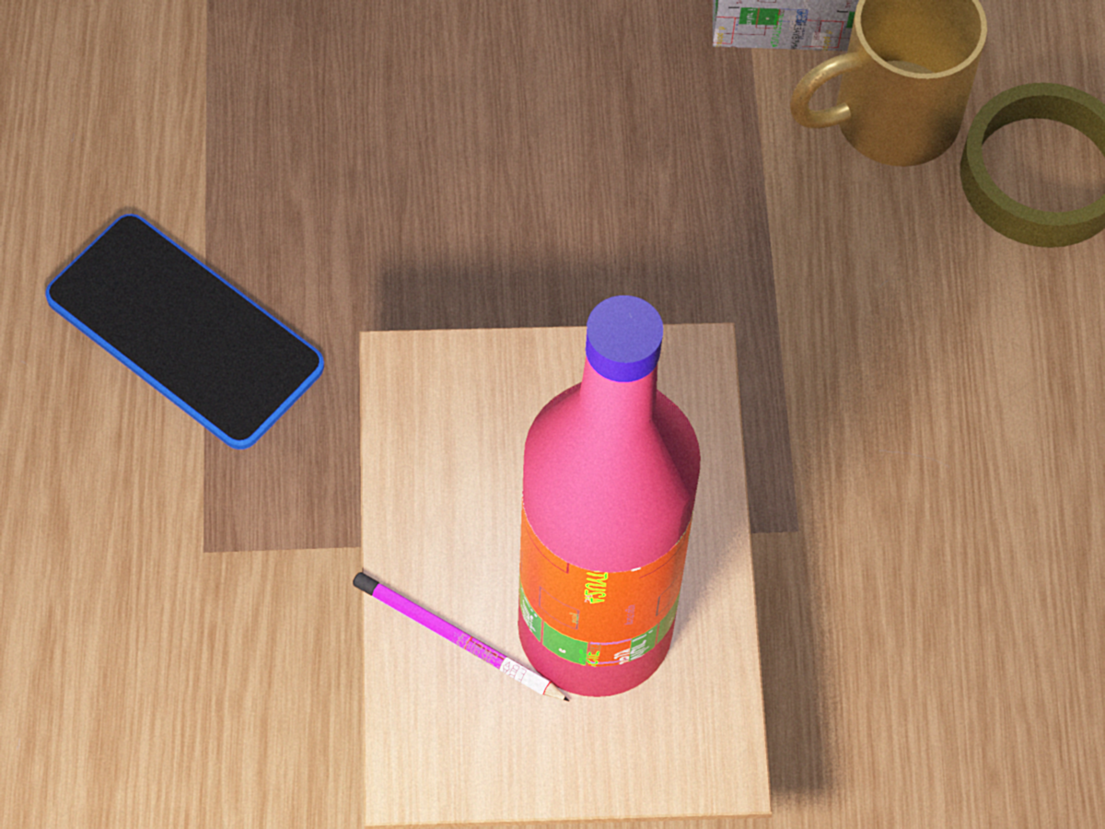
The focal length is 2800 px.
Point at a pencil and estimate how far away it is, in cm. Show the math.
Location: (457, 636)
Edge pixels: (354, 577), (569, 700)
Span in the image = sqrt((569 - 354)^2 + (700 - 577)^2) = 248 px
True span ≈ 12.1 cm
Depth = focal length * true span / span in the image = 2800 * 12.1 / 248 = 136.6 cm
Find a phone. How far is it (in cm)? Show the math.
Location: (185, 331)
Edge pixels: (145, 381), (224, 279)
Span in the image = sqrt((224 - 145)^2 + (381 - 279)^2) = 129 px
True span ≈ 7.2 cm
Depth = focal length * true span / span in the image = 2800 * 7.2 / 129 = 156.3 cm
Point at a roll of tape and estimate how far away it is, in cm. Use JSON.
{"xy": [1007, 209], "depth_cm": 152.9}
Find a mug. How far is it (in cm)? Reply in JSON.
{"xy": [892, 97], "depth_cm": 151.1}
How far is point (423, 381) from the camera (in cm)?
142.5
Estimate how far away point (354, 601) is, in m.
1.442
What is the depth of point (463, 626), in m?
1.365
